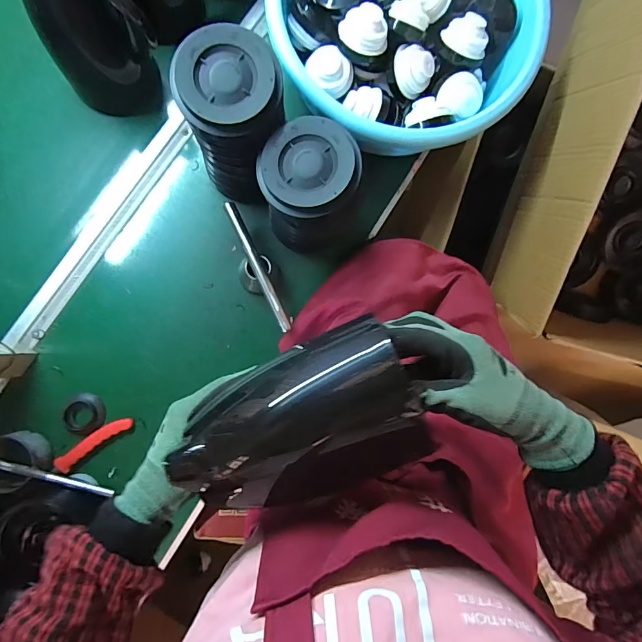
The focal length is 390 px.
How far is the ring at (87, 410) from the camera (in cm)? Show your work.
Edges: (62, 414), (106, 414)
True size ≈ 6.5 cm
Apparent size = 106 − 62 = 44 px
Depth = focal length × true size ÷ apparent size = 390 × 6.5 ÷ 44 = 57.6 cm
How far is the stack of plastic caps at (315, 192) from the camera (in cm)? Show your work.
Edges: (309, 115), (309, 253)
True size ≈ 19.0 cm
Apparent size = 253 − 115 = 138 px
Depth = focal length × true size ÷ apparent size = 390 × 19.0 ÷ 138 = 53.7 cm
